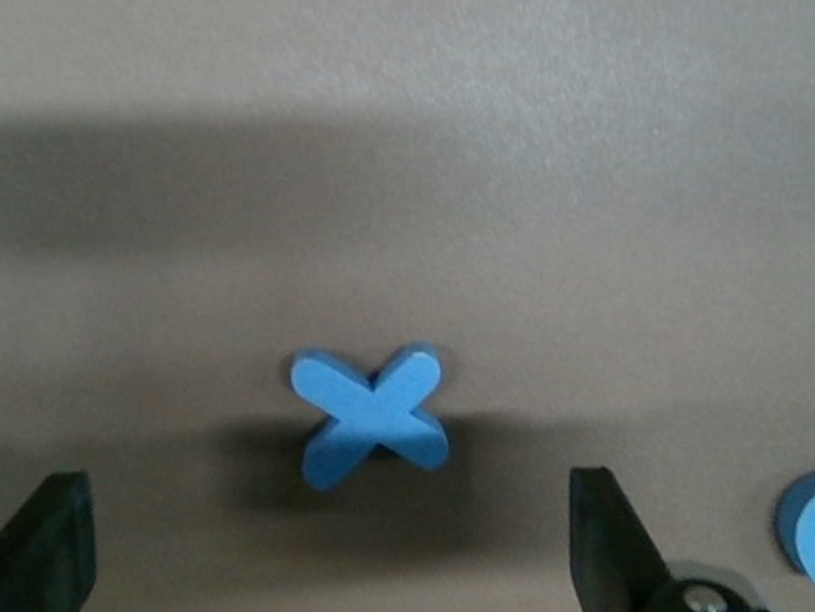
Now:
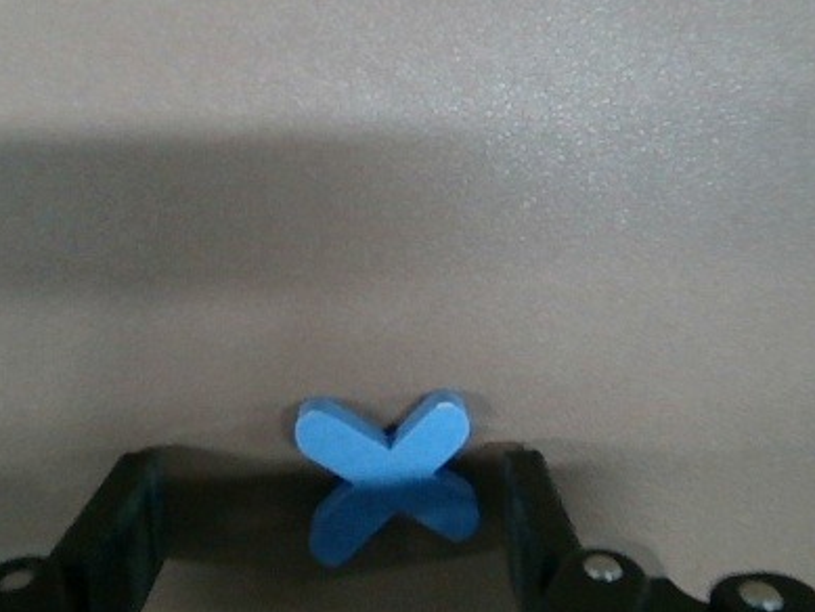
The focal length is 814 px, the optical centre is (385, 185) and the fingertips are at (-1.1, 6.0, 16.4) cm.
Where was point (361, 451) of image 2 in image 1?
[348, 393]
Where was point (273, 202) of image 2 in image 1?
[274, 180]
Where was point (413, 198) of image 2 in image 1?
[395, 177]
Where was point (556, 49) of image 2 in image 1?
[520, 51]
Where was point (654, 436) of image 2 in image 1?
[598, 384]
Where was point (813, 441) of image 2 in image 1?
[733, 390]
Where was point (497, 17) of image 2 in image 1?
[470, 22]
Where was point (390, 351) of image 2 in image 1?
[373, 308]
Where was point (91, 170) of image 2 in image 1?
[114, 150]
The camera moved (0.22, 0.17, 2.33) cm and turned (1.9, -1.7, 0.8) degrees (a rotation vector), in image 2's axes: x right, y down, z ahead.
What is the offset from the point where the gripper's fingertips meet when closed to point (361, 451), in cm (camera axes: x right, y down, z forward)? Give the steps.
Match in image 1: (348, 393)
Lens distortion: small
Without the rotation = (348, 393) rotated by (-1.9, 1.7, -0.8) degrees = (375, 422)
Shift in y = 422 - 451 = -29 px
Pixels from centre = 422 - 185 = 237 px
Depth = (focal length * move down - pixels from centre * move ahead) / shift = (814 * 0.17 - 237 * 2.33) / (-29) = (138.38 - 552.21) / (-29) = -413.83 / (-29) = 14.3 cm
Right of the camera = (x - centre x) * depth / focal length = (361 - 385) * 14.3 / 814 = -0.4 cm
Down from the camera = (y - centre y) * depth / focal length = (451 - 185) * 14.3 / 814 = 4.7 cm
From the fingertips = (right, down, depth) - fingertips = (-0.4, 4.7, 14.3) - (-1.1, 6.0, 16.4) = (0.7, -1.3, -2.1) cm
Would the fingertips close on that exact spot? maybe
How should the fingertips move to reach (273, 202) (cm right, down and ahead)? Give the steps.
Match in image 1: (274, 180)
Lens distortion: small
Without the rotation = (274, 180) rotated by (-1.9, 1.7, -0.8) degrees = (299, 208)
Shift in x = 299 - 273 = 26 px
Pixels from centre = 299 - 385 = -86 px
Depth = (focal length * move right - pixels from centre * move ahead) / shift = (814 * 0.22 - (-86) * 2.33) / 26 = (179.08 - (-200.38)) / 26 = 379.46 / 26 = 14.6 cm
Right of the camera = (x - centre x) * depth / focal length = (273 - 385) * 14.6 / 814 = -2.0 cm
Down from the camera = (y - centre y) * depth / focal length = (202 - 185) * 14.6 / 814 = 0.3 cm
From the fingertips = (right, down, depth) - fingertips = (-2.0, 0.3, 14.6) - (-1.1, 6.0, 16.4) = (-0.9, -5.7, -1.8) cm
Would the fingertips close on that exact spot? no
